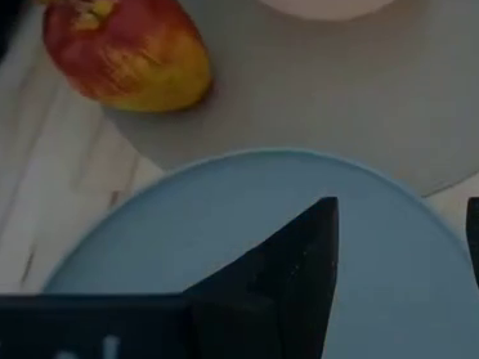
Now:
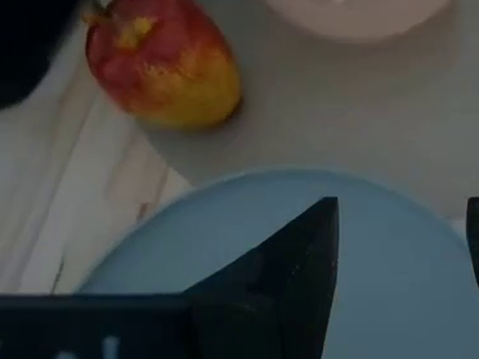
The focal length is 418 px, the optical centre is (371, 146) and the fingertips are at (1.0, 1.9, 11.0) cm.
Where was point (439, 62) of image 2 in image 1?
[411, 41]
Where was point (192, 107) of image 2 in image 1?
[160, 91]
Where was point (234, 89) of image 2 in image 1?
[204, 72]
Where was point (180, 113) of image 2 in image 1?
[148, 98]
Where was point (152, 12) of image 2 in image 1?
out of view
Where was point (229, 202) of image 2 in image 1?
[203, 187]
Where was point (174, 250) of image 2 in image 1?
[147, 238]
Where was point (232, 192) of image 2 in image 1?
[206, 176]
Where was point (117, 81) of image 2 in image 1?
[79, 66]
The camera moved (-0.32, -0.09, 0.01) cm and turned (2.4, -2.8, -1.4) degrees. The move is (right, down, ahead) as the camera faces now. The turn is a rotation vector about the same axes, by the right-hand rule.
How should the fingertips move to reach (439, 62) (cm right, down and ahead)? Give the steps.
Match in image 1: (411, 41)
Lens distortion: small
With the camera's turn undone = (411, 41) rotated by (-2.4, 2.8, 1.4) degrees = (434, 60)
Disparity in x = 434 - 439 = -5 px, too small to triangulate
Estimated depth ≈ 30.1 cm
Right of the camera = (x - centre x) × depth / focal length = (439 - 371) × 30.1 / 418 = 4.9 cm
Down from the camera = (y - centre y) × depth / focal length = (62 - 146) × 30.1 / 418 = -6.0 cm
From the fingertips = (right, down, depth) - fingertips = (4.9, -6.0, 30.1) - (1.0, 1.9, 11.0) = (3.9, -7.9, 19.1) cm
Between the fingers? no
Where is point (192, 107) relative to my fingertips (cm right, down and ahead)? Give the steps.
Match in image 1: (160, 91)
Lens distortion: small
With the camera's turn undone = (160, 91) rotated by (-2.4, 2.8, 1.4) degrees = (187, 105)
Disparity in x = 187 - 192 = -5 px, too small to triangulate
Estimated depth ≈ 24.1 cm
Right of the camera = (x - centre x) × depth / focal length = (192 - 371) × 24.1 / 418 = -10.3 cm
Down from the camera = (y - centre y) × depth / focal length = (107 - 146) × 24.1 / 418 = -2.2 cm
From the fingertips = (right, down, depth) - fingertips = (-10.3, -2.2, 24.1) - (1.0, 1.9, 11.0) = (-11.3, -4.1, 13.1) cm
Between the fingers? no
